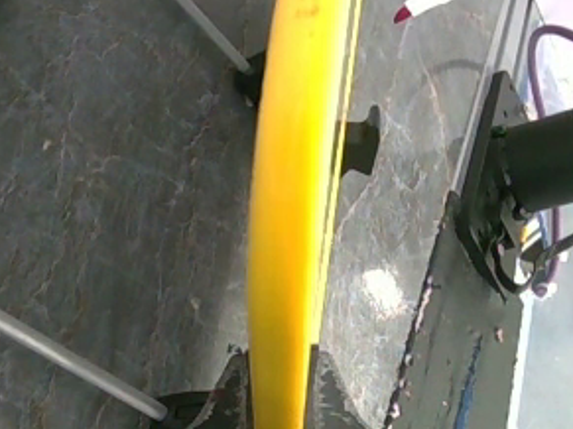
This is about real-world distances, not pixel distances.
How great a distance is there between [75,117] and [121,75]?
0.095ft

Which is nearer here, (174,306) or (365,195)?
(174,306)

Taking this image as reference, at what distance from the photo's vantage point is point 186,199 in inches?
10.79

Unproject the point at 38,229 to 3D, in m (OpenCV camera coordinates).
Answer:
(-0.070, 0.004, 0.218)

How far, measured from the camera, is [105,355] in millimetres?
226

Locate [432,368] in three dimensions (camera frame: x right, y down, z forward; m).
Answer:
(0.077, 0.082, 0.402)

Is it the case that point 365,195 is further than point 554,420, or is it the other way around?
point 554,420

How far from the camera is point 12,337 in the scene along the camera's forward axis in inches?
7.96

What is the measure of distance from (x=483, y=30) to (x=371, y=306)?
0.337 meters

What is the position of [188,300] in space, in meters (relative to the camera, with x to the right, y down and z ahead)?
(-0.033, 0.029, 0.262)

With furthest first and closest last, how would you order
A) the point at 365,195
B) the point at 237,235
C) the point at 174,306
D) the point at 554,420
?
the point at 554,420 → the point at 365,195 → the point at 237,235 → the point at 174,306

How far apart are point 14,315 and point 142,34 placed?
0.386ft

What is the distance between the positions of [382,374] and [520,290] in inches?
7.64

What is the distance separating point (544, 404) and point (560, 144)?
0.598 ft

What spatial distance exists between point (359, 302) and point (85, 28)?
176 millimetres

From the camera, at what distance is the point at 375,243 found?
384mm

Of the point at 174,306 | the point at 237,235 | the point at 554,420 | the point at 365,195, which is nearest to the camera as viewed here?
the point at 174,306

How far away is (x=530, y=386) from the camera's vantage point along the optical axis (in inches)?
20.51

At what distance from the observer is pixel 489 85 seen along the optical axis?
1.969 ft

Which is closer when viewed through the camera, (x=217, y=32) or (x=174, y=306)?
(x=174, y=306)

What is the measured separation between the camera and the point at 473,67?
0.581 m

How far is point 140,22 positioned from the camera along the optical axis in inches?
10.92

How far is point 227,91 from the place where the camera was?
1.021 feet
